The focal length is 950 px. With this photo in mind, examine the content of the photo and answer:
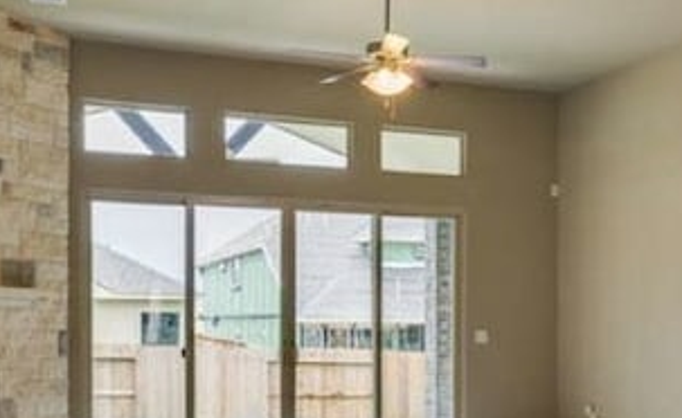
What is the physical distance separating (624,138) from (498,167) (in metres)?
1.27

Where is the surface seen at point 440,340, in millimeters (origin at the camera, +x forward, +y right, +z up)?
(8658, 919, -1221)

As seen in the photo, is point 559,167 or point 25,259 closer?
point 25,259

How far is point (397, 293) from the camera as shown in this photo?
8.54 metres

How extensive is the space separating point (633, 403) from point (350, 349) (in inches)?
98.7

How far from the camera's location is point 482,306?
28.5ft

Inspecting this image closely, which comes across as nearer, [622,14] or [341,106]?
[622,14]

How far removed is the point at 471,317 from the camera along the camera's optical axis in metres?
8.65

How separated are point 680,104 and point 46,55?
4958 millimetres

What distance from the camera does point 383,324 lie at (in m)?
8.46

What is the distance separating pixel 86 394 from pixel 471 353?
3372 mm

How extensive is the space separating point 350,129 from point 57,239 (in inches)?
104

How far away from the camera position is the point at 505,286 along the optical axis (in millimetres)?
8802

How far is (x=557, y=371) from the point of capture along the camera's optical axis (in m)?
8.88

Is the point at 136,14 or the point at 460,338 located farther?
the point at 460,338

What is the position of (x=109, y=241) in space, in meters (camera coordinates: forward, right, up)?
(7.86, -1.86, -0.28)

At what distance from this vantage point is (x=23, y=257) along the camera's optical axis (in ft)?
23.9

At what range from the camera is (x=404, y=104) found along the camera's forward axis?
8671 millimetres

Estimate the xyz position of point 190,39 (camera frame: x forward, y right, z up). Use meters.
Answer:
(7.73, -1.17, 1.32)

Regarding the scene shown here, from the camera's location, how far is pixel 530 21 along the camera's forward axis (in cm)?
692

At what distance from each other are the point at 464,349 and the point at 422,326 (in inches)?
17.7
